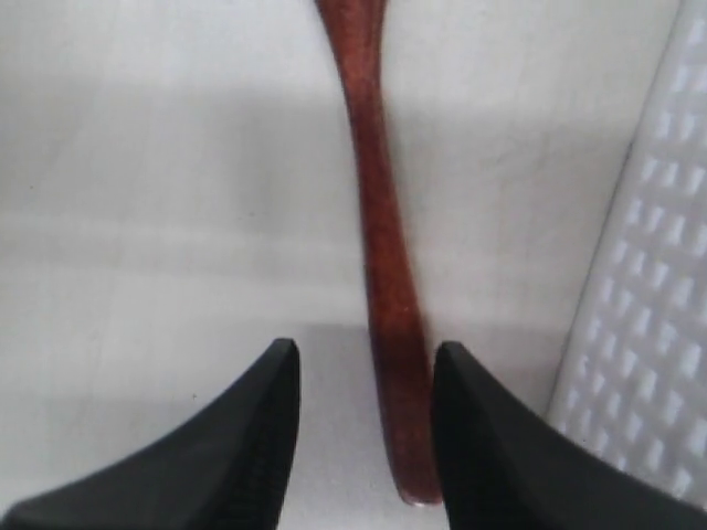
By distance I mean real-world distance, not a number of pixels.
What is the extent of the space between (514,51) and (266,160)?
56 millimetres

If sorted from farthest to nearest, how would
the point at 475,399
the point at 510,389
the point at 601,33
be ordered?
the point at 510,389 → the point at 601,33 → the point at 475,399

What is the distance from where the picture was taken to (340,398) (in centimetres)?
13.4

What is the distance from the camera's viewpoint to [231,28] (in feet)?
0.35

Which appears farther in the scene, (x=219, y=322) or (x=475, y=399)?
(x=219, y=322)

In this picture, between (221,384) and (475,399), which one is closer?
(475,399)

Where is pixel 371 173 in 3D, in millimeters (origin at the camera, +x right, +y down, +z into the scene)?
(4, -15, 114)

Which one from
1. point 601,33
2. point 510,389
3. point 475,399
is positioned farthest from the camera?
point 510,389

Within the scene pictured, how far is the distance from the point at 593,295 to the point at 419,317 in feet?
0.13

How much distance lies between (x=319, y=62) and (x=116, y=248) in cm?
5.9

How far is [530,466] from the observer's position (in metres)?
0.07

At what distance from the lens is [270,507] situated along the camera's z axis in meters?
0.09

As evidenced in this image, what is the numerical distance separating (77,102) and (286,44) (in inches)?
1.71

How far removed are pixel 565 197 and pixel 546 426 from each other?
5.7 cm

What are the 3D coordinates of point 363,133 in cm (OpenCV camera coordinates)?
(0.2, -2.3, 11.2)

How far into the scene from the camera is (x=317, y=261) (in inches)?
4.84

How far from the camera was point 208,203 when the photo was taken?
0.12 meters

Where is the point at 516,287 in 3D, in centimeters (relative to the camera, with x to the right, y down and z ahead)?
(3.8, 1.0, 12.7)

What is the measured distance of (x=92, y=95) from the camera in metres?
0.11

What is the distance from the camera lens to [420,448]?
0.13 m

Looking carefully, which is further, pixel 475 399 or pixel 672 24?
pixel 672 24

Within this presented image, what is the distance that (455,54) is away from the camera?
0.11 meters
